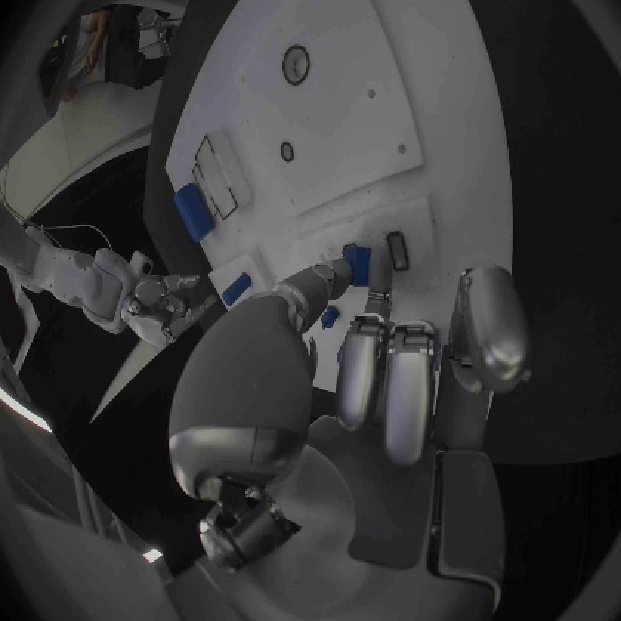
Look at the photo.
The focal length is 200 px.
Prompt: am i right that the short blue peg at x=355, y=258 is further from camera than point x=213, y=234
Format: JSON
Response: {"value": false}

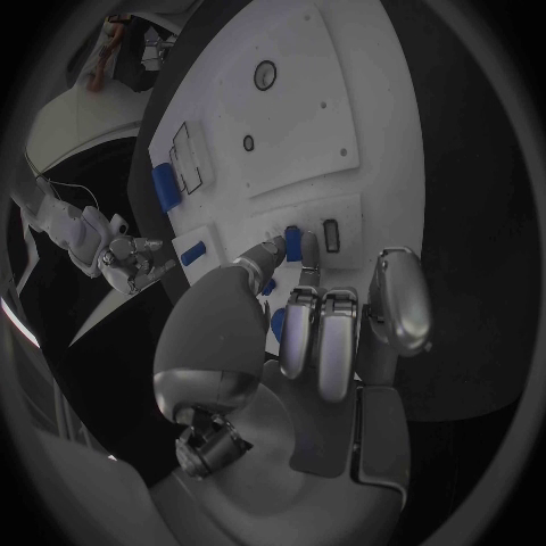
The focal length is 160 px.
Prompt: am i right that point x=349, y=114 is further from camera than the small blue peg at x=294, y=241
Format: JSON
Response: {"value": false}

